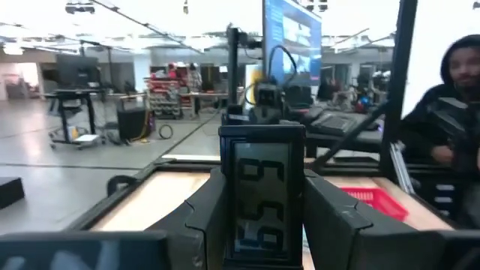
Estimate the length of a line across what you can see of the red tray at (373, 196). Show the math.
True span ≈ 12.2 cm
Edge pixels: (357, 187), (407, 215)
Apparent span = √((407 − 357)² + (215 − 187)²) = 57 px
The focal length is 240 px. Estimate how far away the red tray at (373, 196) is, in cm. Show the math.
Depth = focal length × true span / apparent span = 240 × 12.2 / 57 = 51.4 cm
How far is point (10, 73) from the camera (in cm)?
446.5
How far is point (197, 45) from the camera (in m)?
4.809
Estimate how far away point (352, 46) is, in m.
4.257
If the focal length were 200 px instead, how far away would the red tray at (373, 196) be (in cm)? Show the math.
Depth = focal length × true span / apparent span = 200 × 12.2 / 57 = 42.8 cm
